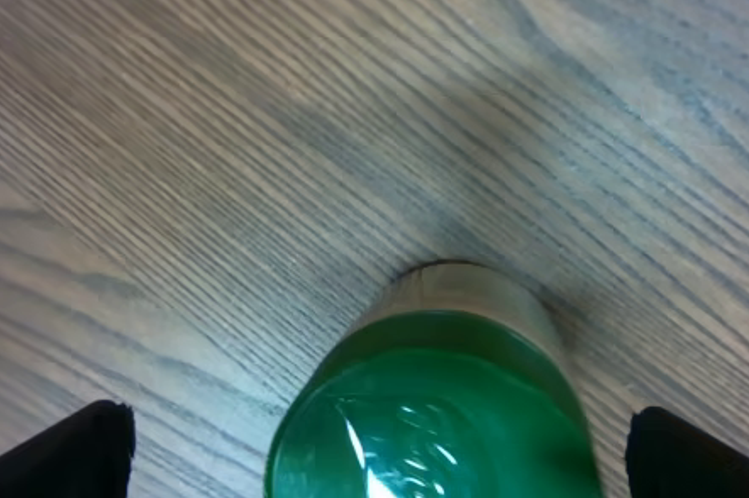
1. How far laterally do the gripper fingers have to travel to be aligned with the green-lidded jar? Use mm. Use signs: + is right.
+7
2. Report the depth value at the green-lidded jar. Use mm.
92
